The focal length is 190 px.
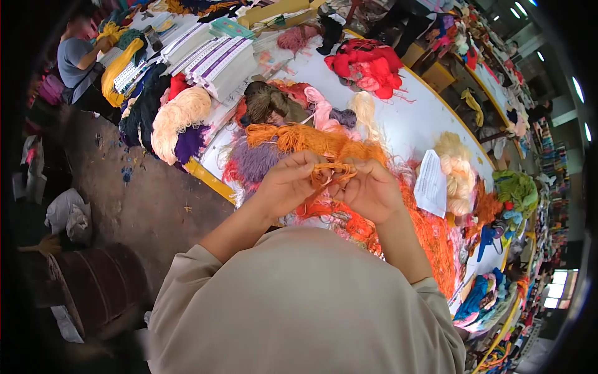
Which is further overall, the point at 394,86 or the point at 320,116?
the point at 394,86

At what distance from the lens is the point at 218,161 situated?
0.702 meters

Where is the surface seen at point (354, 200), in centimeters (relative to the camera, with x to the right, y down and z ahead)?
(8.3, 2.0, 31.9)

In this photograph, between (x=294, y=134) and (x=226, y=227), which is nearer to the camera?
(x=226, y=227)

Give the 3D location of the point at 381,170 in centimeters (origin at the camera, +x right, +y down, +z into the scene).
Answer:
(11.2, -2.8, 26.8)

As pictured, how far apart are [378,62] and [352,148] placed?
504mm

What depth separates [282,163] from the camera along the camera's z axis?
0.311 meters

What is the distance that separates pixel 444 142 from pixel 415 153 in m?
0.269

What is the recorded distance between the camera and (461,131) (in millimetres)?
934

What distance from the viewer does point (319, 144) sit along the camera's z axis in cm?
61.4

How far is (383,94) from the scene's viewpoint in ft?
2.746

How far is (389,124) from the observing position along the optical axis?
32.94 inches

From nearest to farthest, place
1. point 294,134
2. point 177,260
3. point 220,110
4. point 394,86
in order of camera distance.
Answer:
1. point 177,260
2. point 294,134
3. point 220,110
4. point 394,86

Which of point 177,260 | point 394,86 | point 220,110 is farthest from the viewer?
point 394,86

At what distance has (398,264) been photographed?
0.297m

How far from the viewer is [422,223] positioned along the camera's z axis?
2.444 feet

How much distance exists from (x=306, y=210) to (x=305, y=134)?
28.3 centimetres

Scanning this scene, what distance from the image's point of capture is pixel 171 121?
0.607m

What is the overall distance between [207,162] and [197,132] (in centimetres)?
14.2

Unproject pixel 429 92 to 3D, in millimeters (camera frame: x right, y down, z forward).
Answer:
(784, -610, 914)

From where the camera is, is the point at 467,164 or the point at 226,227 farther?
the point at 467,164

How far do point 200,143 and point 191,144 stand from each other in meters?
0.042

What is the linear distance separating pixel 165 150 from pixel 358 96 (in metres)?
0.904
